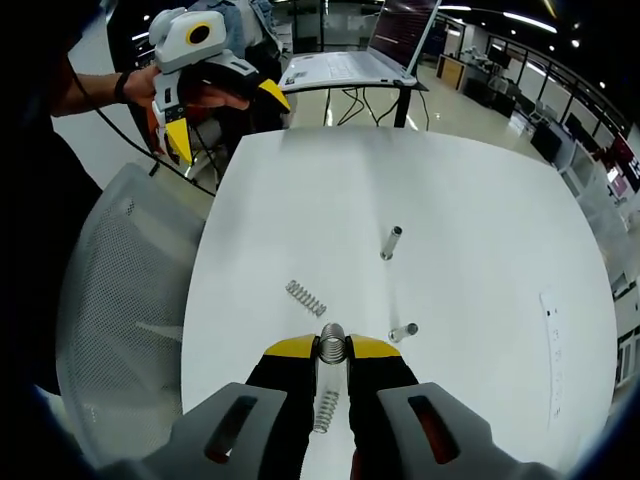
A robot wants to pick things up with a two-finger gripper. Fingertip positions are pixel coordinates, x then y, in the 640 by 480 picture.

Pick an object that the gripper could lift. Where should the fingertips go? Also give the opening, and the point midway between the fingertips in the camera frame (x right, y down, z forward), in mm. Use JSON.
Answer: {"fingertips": [[388, 226], [396, 266]], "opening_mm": 56, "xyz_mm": [76, 1, 244]}

